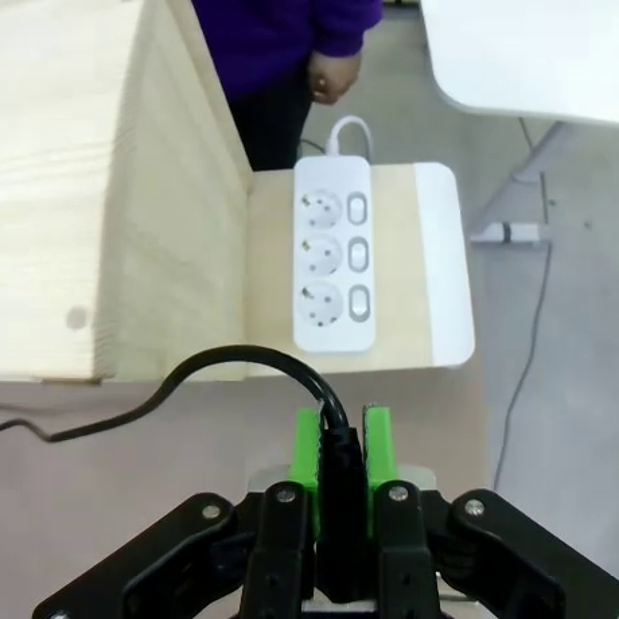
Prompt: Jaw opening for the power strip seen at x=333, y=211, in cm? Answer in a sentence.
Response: Edge to edge, the power strip seen at x=333, y=211 spans 6.7 centimetres.

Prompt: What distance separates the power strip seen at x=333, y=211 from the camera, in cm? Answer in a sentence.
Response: Seen from the camera, the power strip seen at x=333, y=211 lies at a depth of 41.3 centimetres.

